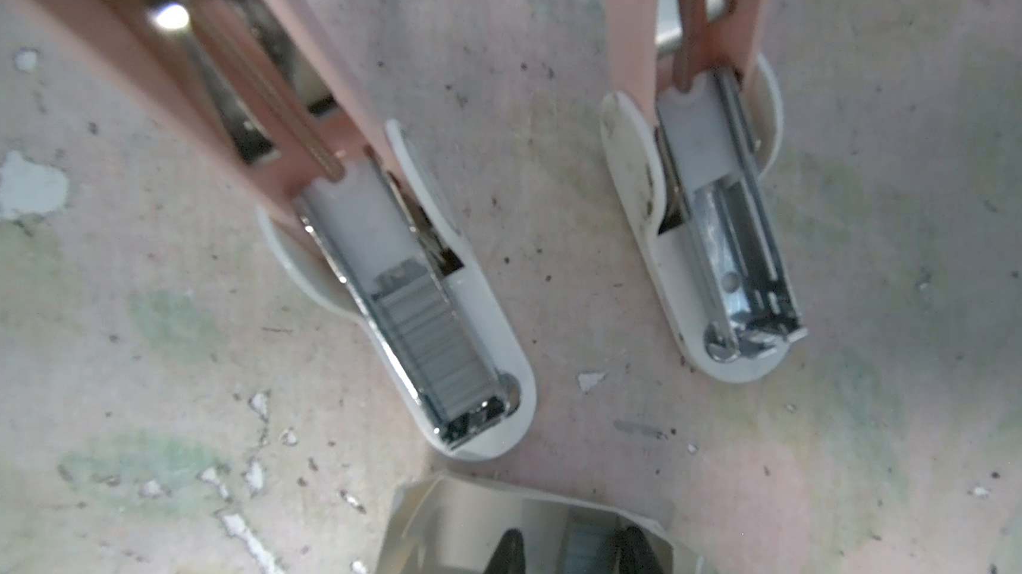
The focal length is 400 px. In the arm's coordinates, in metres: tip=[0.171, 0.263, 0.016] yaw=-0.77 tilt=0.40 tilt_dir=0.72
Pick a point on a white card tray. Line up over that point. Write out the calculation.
White card tray: at (445, 540)
Going straight down, the gripper lands at: (563, 550)
Offset right in the image ≈ -0.028 m
Offset up in the image ≈ 0.001 m
Image right, in the arm's axes = (cos(yaw), sin(yaw)) = (cos(-0.77), sin(-0.77)) = (0.718, -0.696)
Image up, in the arm's axes = (-sin(yaw), cos(yaw)) = (0.696, 0.718)
Move = offset right × image right + offset up × image up = -0.028 × (0.718, -0.696) + 0.001 × (0.696, 0.718) = (-0.019, 0.020) m
New position = tip + move = (0.171, 0.263) + (-0.019, 0.020) = (0.152, 0.283) m
Distance to move = √((-0.019)² + 0.020²) = 0.028 m
Lined up before the move (within 0.02 m)? 0.028 ≥ 0.02, so no
